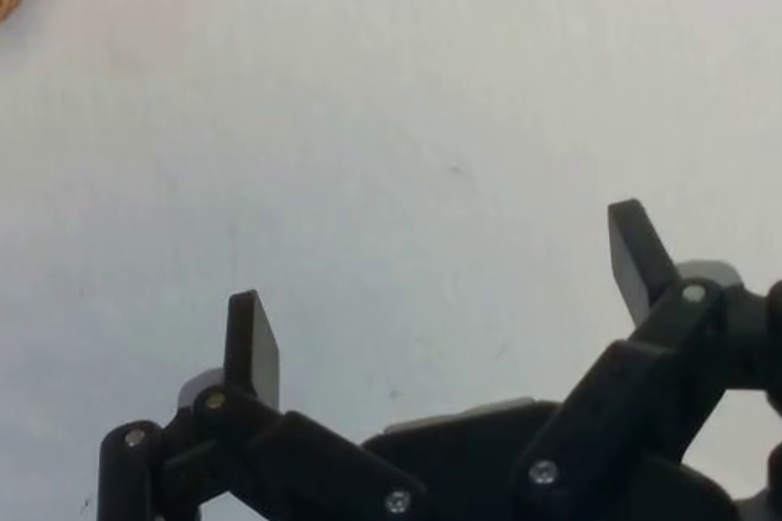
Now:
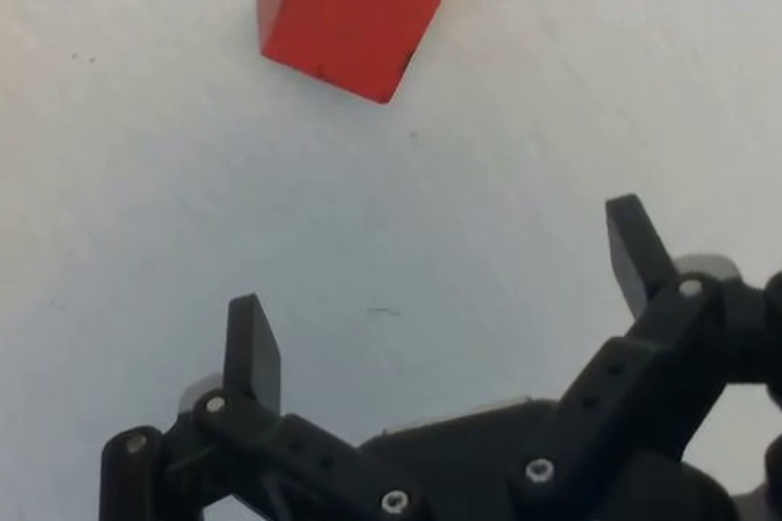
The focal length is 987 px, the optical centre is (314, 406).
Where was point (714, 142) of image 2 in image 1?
[748, 95]
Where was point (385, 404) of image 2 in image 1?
[428, 262]
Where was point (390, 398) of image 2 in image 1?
[434, 257]
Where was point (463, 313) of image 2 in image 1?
[518, 192]
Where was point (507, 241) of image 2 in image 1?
[573, 135]
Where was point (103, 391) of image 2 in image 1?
[202, 181]
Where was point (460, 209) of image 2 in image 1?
[548, 94]
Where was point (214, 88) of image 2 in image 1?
out of view
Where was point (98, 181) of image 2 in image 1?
out of view
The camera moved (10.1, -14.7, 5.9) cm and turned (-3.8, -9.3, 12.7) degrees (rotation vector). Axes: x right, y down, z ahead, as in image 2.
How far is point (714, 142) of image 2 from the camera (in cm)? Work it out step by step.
Match in image 1: (748, 95)
Lens distortion: small
With the camera's turn undone = (748, 95) rotated by (3.8, 9.3, -12.7) degrees = (871, -127)
Parallax in y = -127 - 142 = -269 px
Pixels from centre = -127 - 406 = -533 px
Depth = (focal length * move down - pixels from centre * move ahead) / parallax = (987 * (-14.7) - (-533) * 5.9) / (-269) = (-14508.9 - (-3144.7)) / (-269) = -11364.2 / (-269) = 42.2 cm
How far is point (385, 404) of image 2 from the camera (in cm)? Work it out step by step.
Match in image 1: (428, 262)
Lens distortion: small
With the camera's turn undone = (428, 262) rotated by (3.8, 9.3, -12.7) degrees = (552, 149)
Parallax in y = 149 - 404 = -255 px
Pixels from centre = 149 - 406 = -257 px
Depth = (focal length * move down - pixels from centre * move ahead) / parallax = (987 * (-14.7) - (-257) * 5.9) / (-255) = (-14508.9 - (-1516.3)) / (-255) = -12992.6 / (-255) = 51.0 cm
